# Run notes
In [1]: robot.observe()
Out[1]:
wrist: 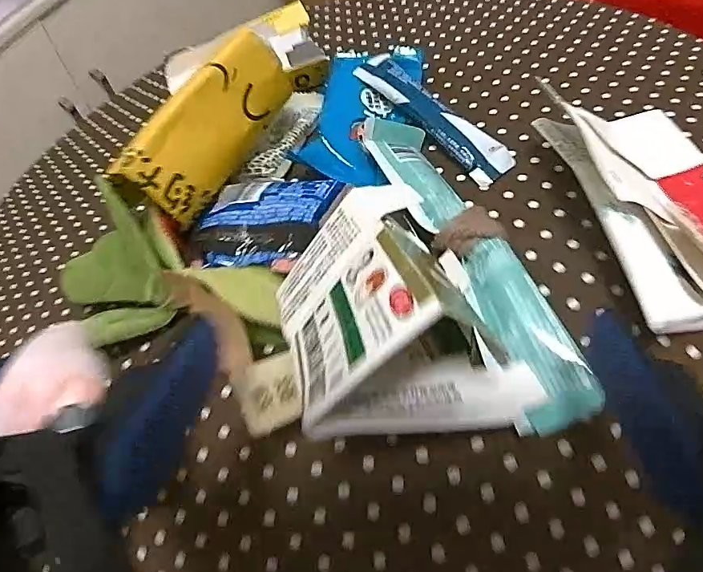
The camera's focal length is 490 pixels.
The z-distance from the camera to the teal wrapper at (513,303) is 15.5 centimetres.
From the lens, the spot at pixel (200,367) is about 10.3 centimetres away.
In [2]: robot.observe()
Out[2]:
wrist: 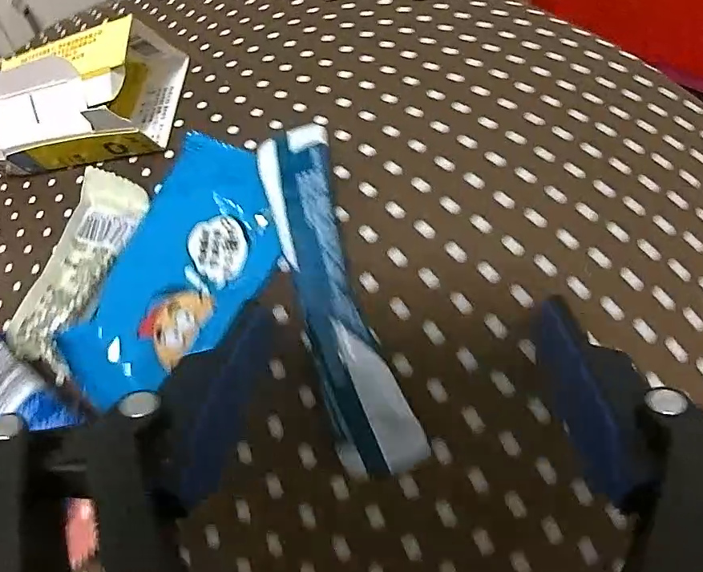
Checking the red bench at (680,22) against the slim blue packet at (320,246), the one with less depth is the slim blue packet.
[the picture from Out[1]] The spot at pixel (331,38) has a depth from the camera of 31.8 centimetres.
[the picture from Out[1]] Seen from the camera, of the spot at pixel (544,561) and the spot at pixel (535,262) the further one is the spot at pixel (535,262).
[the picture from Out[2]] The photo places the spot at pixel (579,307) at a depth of 12.7 centimetres.
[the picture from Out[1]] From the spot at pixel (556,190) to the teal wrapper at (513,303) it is 6.5 centimetres.
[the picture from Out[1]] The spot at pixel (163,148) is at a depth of 19.1 centimetres.
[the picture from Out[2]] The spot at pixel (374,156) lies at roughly 15.9 centimetres from the camera.
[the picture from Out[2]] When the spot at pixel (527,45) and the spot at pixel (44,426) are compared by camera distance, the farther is the spot at pixel (527,45).
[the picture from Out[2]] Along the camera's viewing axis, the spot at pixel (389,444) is 11.9 centimetres out.
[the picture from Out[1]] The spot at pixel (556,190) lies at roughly 19.0 centimetres from the camera.
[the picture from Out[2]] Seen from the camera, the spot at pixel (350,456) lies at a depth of 12.1 centimetres.
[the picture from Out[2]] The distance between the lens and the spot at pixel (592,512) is 10.4 centimetres.
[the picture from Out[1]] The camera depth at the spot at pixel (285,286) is 17.6 centimetres.
